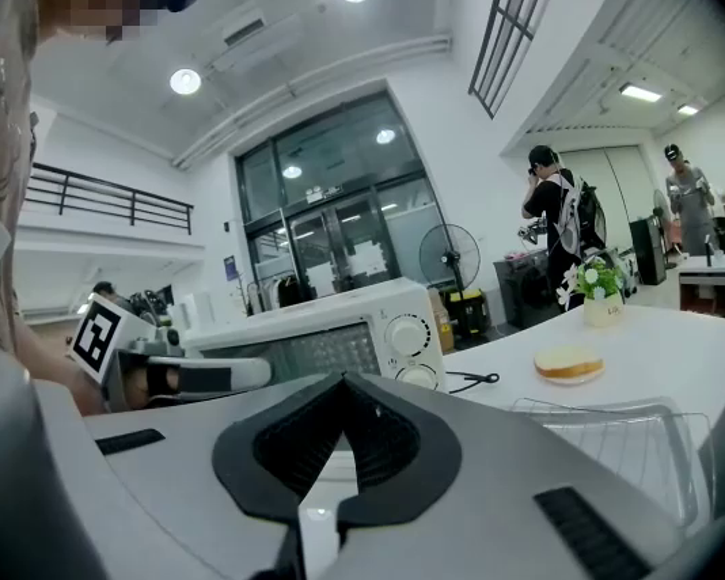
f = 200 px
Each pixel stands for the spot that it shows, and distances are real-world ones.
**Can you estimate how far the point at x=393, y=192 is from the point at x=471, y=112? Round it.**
~194 centimetres.

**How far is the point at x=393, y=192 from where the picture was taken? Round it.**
~313 centimetres.

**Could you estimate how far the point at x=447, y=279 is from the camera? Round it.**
~287 centimetres.

